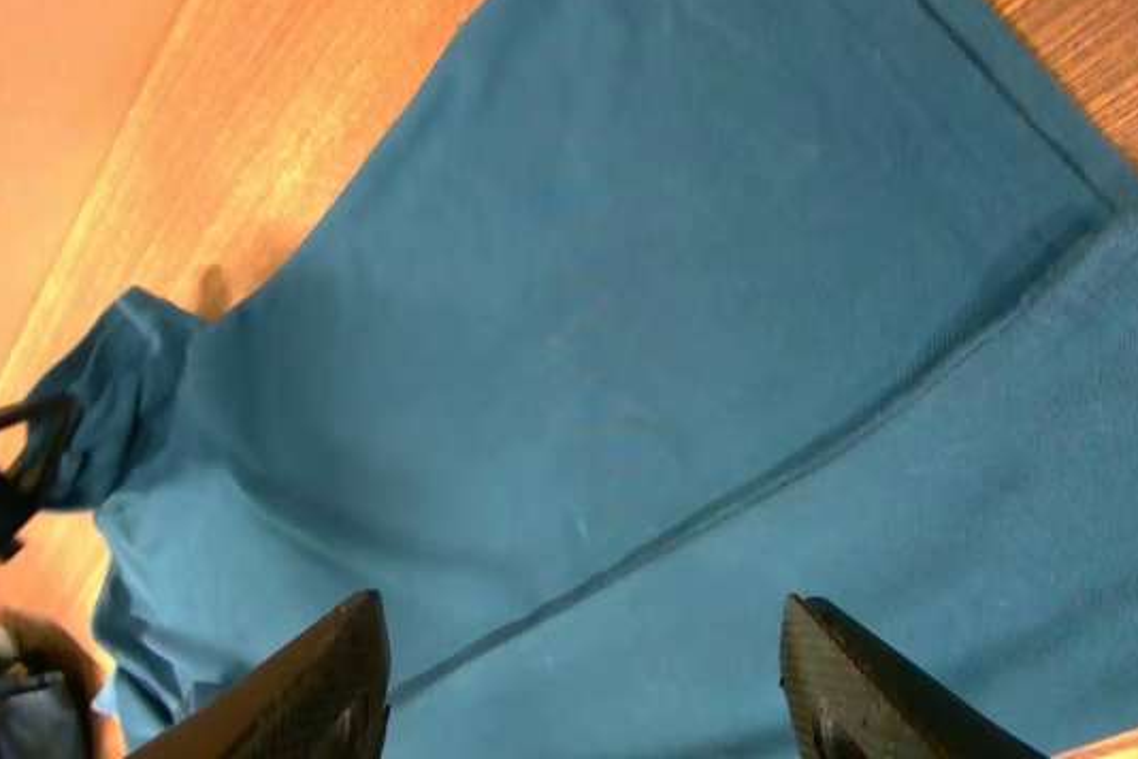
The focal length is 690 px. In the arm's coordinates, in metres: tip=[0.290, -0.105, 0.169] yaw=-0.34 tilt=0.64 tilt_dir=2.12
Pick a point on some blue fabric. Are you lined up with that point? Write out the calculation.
Blue fabric: pixel (742, 323)
Spot straight below the gripper: (849, 452)
Error right in the image ≈ -0.041 m
Error up in the image ≈ 0.048 m
Image right, in the arm's axes = (cos(yaw), sin(yaw)) = (cos(-0.34), sin(-0.34)) = (0.943, -0.333)
Image up, in the arm's axes = (-sin(yaw), cos(yaw)) = (0.333, 0.943)
Move = error right × image right + error up × image up = -0.041 × (0.943, -0.333) + 0.048 × (0.333, 0.943) = (-0.023, 0.059) m
Goal = tip + move = (0.290, -0.105) + (-0.023, 0.059) = (0.267, -0.046) m
Distance to move = √((-0.023)² + 0.059²) = 0.063 m
Lined up (within 0.02 m)? 0.063 ≥ 0.02, so no
